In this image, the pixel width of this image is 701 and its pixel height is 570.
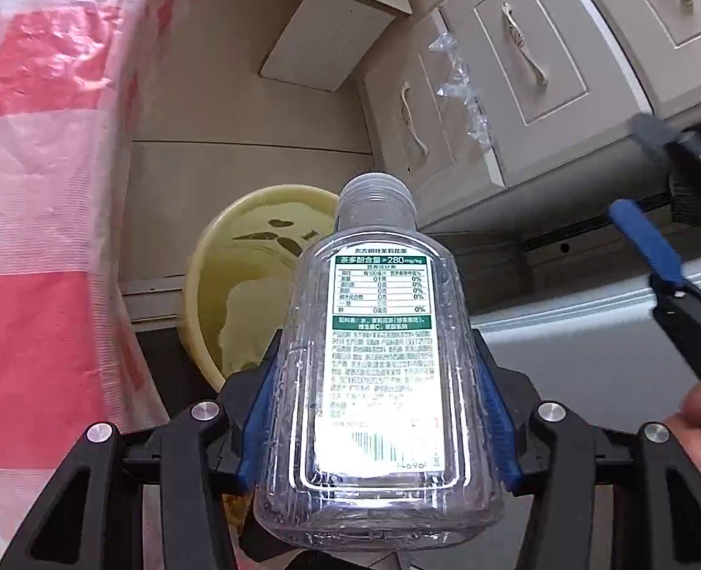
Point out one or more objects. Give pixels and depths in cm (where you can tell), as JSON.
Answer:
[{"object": "yellow bin", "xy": [231, 285], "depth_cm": 48.5}, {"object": "white tissue", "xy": [240, 319], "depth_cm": 48.7}, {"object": "clear empty plastic bottle", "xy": [378, 383]}, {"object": "small white stool", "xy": [341, 3], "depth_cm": 48.1}, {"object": "grey fridge door", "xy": [592, 334], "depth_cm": 25.2}]

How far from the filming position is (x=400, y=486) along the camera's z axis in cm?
7.5

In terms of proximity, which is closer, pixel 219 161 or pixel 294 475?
pixel 294 475

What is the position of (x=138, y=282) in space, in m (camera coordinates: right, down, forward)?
(-0.305, 0.004, 0.482)

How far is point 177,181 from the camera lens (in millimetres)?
532

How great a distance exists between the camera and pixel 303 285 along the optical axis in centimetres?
11.5

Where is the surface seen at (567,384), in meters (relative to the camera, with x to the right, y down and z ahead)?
(0.179, 0.088, 0.272)

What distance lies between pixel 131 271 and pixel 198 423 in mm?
492

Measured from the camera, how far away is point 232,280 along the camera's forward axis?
0.486m

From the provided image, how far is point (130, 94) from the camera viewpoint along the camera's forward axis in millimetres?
280

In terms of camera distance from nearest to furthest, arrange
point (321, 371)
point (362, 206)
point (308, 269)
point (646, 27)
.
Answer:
point (321, 371) → point (308, 269) → point (362, 206) → point (646, 27)

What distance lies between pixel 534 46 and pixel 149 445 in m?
0.532

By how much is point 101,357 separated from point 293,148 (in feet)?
2.040

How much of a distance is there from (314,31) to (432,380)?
0.645 meters

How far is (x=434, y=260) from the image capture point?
0.116 metres

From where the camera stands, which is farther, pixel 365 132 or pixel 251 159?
pixel 365 132

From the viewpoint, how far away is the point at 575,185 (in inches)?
19.13

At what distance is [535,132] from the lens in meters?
0.401
